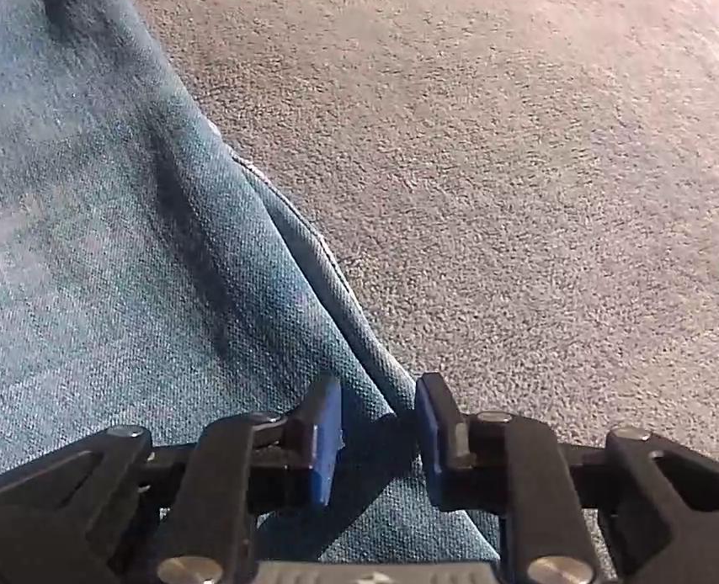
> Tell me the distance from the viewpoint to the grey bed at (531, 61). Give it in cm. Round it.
27 centimeters.
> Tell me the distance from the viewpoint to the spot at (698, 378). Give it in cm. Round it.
20 centimeters.
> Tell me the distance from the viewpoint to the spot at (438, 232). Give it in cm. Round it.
21 centimeters.
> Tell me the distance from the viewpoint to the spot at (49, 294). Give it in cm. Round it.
17 centimeters.
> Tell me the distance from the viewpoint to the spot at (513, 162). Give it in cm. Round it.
23 centimeters.
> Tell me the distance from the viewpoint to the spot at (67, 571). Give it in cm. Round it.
5 centimeters.
